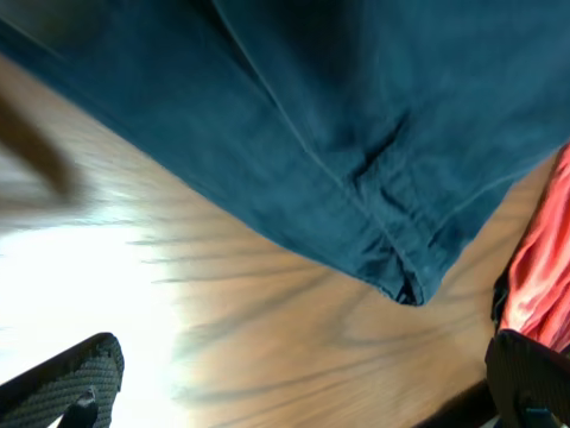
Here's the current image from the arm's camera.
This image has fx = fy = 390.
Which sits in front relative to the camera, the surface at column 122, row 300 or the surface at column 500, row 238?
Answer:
surface at column 122, row 300
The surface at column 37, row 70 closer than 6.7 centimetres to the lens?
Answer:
no
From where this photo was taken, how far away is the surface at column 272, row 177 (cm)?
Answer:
14.8
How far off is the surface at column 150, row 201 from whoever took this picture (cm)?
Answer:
12.8
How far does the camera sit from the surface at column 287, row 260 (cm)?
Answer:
17.2
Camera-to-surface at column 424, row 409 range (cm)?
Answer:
33.7
